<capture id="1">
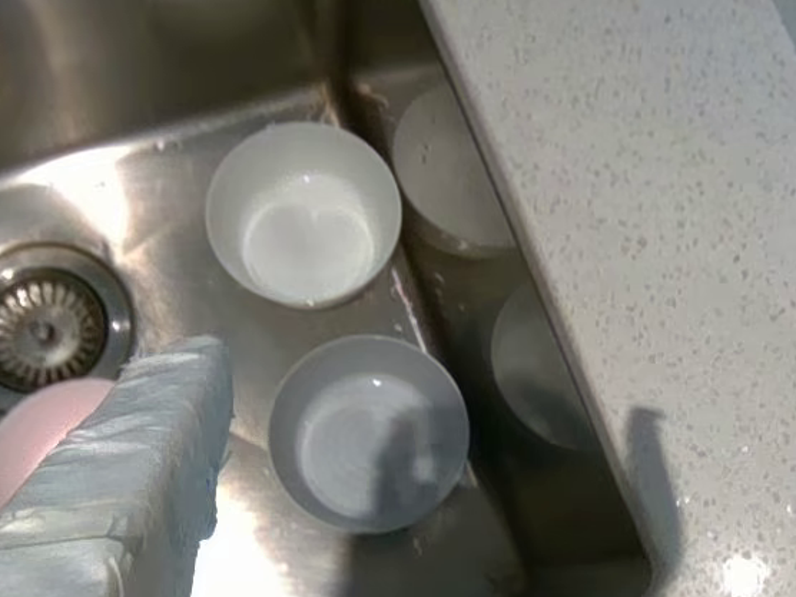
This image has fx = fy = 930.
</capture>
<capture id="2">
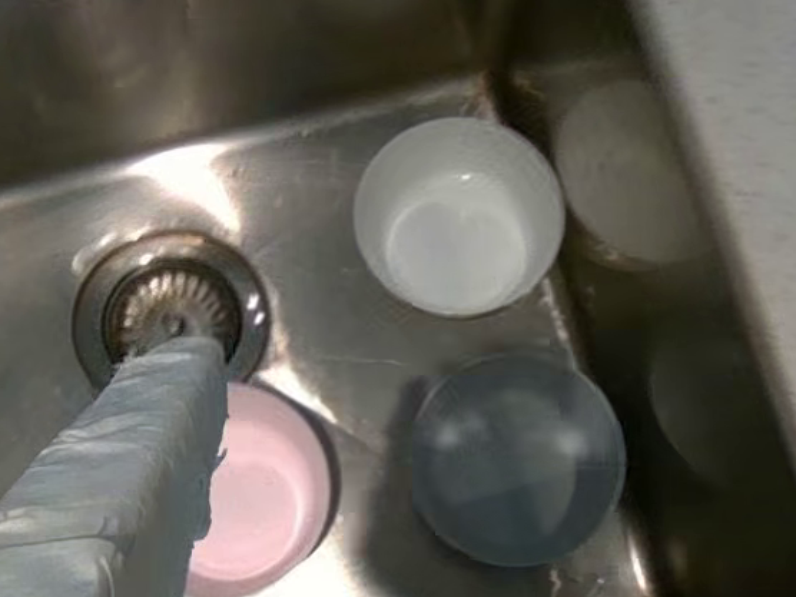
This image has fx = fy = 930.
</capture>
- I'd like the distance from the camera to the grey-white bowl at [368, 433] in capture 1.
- ~624 mm
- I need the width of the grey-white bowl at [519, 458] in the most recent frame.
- ~135 mm
